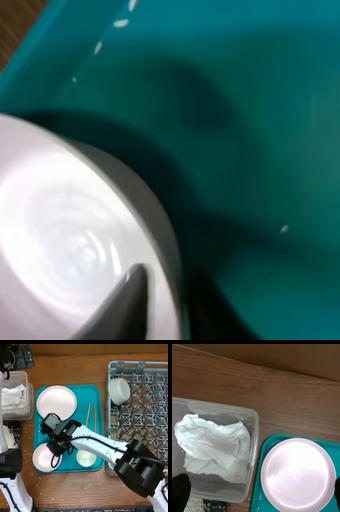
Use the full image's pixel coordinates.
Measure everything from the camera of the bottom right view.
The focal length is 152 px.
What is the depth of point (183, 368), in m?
0.45
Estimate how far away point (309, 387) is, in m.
0.44
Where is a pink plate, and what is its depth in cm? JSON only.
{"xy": [297, 474], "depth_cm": 39.3}
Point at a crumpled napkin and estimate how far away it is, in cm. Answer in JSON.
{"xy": [214, 446], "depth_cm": 34.4}
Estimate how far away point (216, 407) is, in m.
0.32
